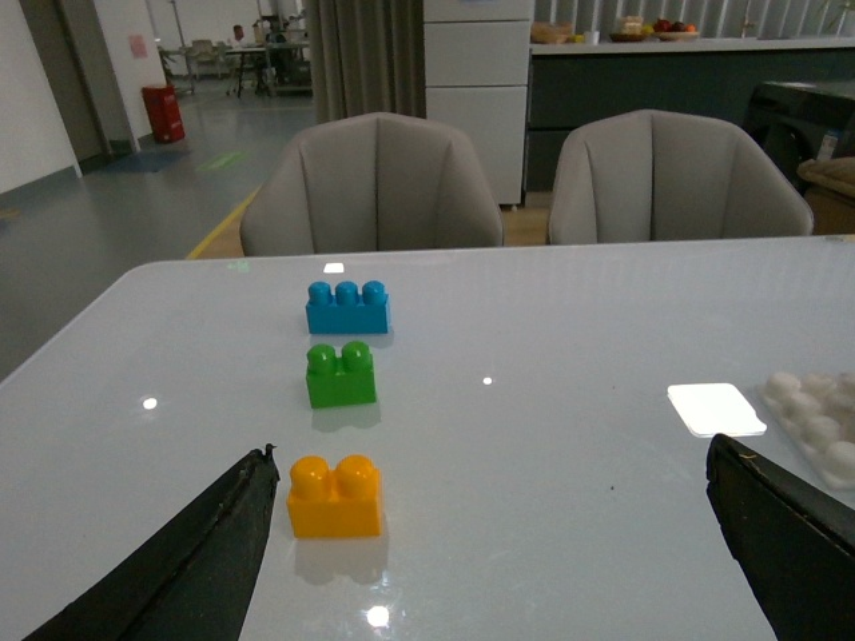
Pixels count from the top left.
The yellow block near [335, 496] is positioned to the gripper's left.
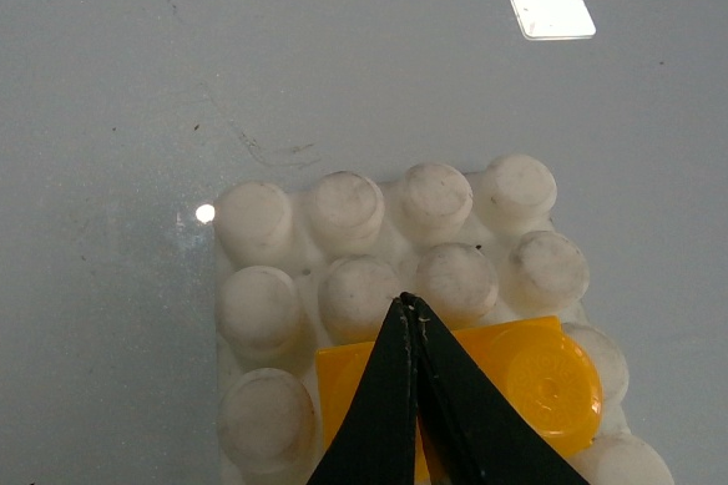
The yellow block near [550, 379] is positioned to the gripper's right.
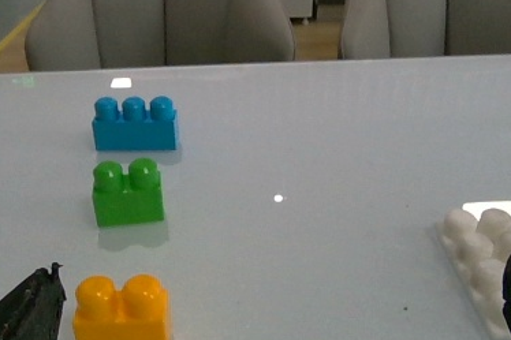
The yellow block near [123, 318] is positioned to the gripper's left.
